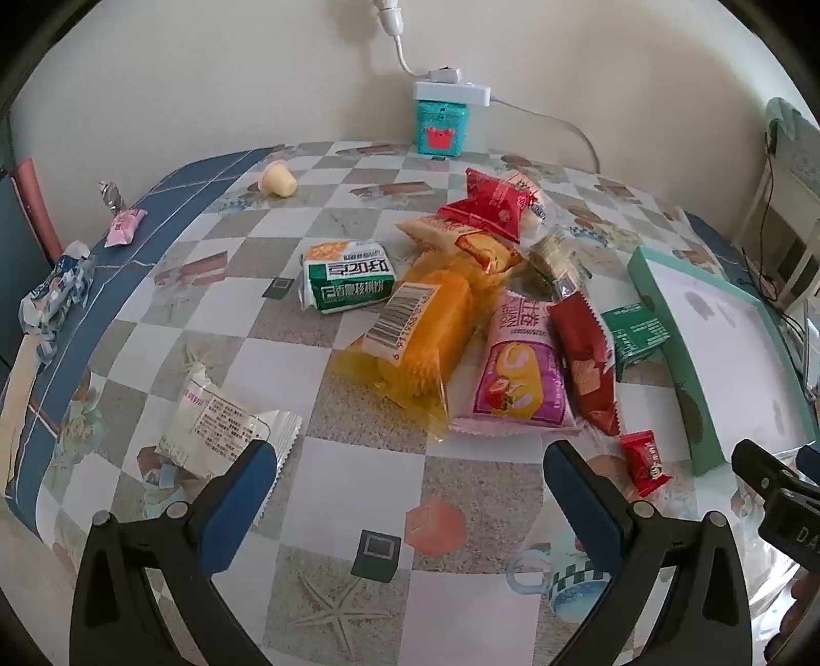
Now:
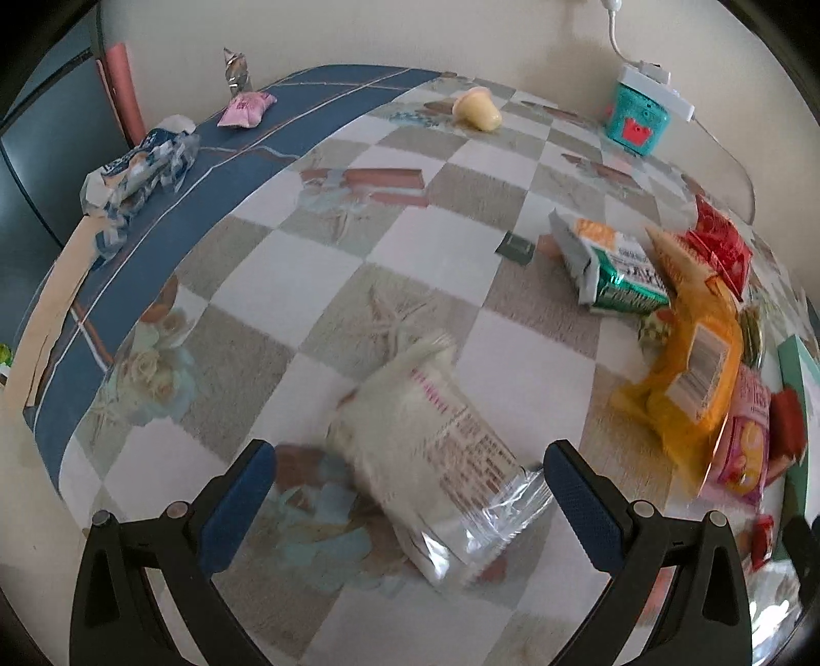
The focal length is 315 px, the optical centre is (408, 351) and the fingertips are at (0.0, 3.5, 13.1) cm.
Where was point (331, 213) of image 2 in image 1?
[169, 303]
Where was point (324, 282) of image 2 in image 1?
[162, 349]
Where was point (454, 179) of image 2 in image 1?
[249, 249]
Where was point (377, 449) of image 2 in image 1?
[174, 436]
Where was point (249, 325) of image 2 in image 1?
[126, 386]
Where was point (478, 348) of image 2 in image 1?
[241, 364]
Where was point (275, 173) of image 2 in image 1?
[141, 281]
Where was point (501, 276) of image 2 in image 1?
[263, 312]
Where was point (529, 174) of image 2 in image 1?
[309, 222]
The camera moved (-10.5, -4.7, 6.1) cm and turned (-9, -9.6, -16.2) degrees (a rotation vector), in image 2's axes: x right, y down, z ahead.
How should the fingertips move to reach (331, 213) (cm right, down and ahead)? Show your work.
Same point in image 1: (169, 303)
Lens distortion: too large to triangulate
Depth ≈ 18.0 cm
Right of the camera ≈ -4.9 cm
Down from the camera ≈ -8.7 cm
Offset = (right, down, depth) - fingertips = (-4.9, -8.7, 18.0) - (0.0, 3.5, 13.1) = (-4.9, -12.2, 4.9) cm
Is that point where the fingertips would close? no
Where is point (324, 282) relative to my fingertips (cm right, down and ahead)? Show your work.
Same point in image 1: (162, 349)
Lens distortion: too large to triangulate
Depth ≈ 15.5 cm
Right of the camera ≈ -4.3 cm
Down from the camera ≈ -3.6 cm
Offset = (right, down, depth) - fingertips = (-4.3, -3.6, 15.5) - (0.0, 3.5, 13.1) = (-4.3, -7.1, 2.4) cm
Is that point where the fingertips would close? no
